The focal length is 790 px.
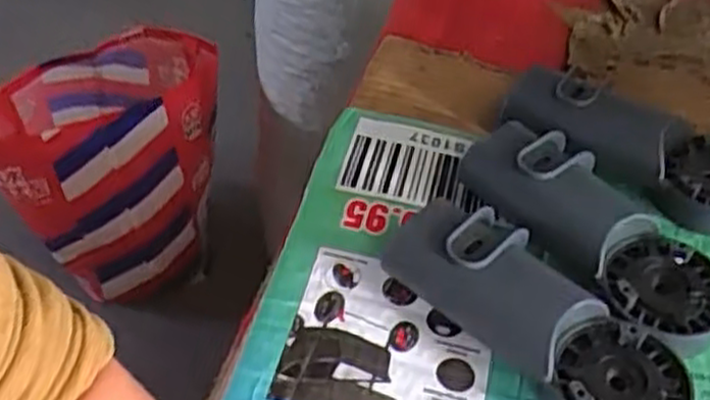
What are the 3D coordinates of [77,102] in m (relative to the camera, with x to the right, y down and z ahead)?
(-0.438, -0.153, 1.228)

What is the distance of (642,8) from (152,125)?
2.308ft

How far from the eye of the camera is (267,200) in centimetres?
140.6

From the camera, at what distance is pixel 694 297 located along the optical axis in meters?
0.420

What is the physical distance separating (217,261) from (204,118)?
0.839 ft

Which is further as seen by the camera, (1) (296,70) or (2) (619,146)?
(1) (296,70)

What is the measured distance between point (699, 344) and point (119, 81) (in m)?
1.031

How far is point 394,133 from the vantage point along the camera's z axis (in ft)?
1.699

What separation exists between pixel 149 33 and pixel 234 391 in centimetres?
95.3

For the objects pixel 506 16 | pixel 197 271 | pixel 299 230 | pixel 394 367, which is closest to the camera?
pixel 394 367

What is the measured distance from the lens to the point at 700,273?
42.8 centimetres

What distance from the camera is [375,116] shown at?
53.5cm

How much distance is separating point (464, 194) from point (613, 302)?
0.113 metres

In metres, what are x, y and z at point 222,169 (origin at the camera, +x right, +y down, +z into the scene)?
(-0.343, -0.078, 2.034)

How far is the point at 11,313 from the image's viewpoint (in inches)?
10.68

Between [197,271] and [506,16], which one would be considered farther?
[197,271]

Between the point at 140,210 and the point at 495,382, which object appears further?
the point at 140,210

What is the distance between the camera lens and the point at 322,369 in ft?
1.316

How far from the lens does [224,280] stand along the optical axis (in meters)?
1.363

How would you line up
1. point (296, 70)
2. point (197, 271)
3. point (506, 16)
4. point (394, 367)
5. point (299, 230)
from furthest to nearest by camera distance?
point (197, 271) > point (296, 70) > point (506, 16) > point (299, 230) > point (394, 367)

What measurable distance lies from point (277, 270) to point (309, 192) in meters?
0.062

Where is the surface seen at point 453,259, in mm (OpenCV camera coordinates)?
(51, 31, 411)

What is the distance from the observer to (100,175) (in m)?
1.115
